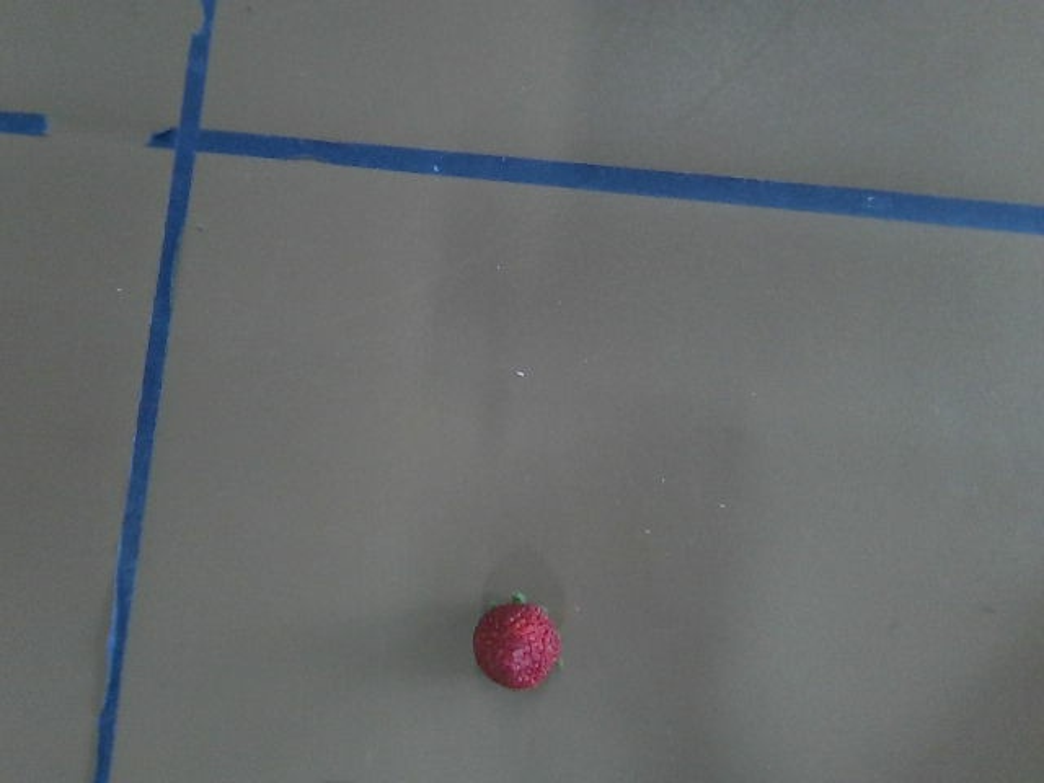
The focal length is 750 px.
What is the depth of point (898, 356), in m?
0.270
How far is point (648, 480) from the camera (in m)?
0.287
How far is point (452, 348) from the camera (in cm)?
30.1
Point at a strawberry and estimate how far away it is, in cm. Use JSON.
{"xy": [516, 640], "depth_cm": 26.9}
